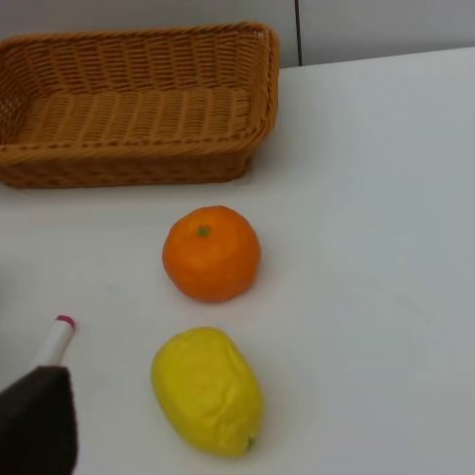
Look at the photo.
1. Which side is the marker seen at (51, 348) on compared to the orange-coloured fruit seen at (213, 246) in the image, right or left? Format: JSON
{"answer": "left"}
2. Taking the lemon seen at (206, 386) as the fixed target, in which direction, right or left, must the marker seen at (51, 348) travel within the frame? Format: JSON
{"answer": "right"}
3. To get to the lemon seen at (206, 386), what vertical direction in the photo does the orange-coloured fruit seen at (213, 246) need to move in? Format: JSON
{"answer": "down"}
